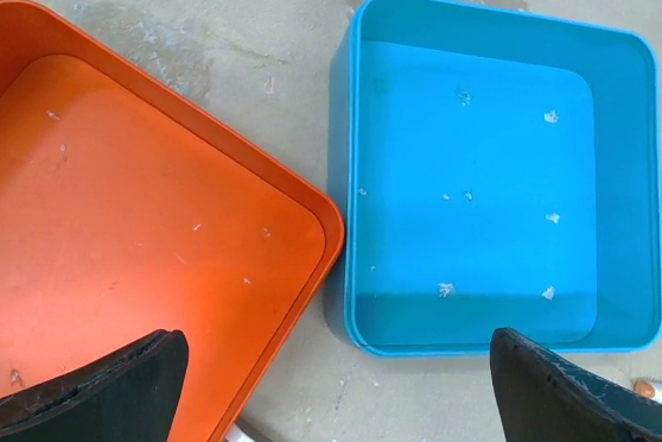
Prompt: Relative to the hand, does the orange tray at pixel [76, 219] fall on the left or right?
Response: Left

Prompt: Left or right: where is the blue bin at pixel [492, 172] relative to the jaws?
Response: Right

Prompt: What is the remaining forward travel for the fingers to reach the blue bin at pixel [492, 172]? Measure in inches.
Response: 7.0 inches

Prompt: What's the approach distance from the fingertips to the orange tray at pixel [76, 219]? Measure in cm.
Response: 11.0 centimeters

